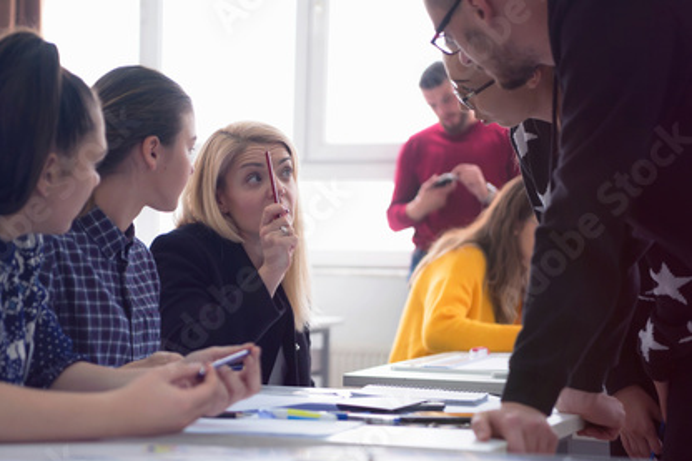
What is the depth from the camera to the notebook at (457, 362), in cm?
211.2
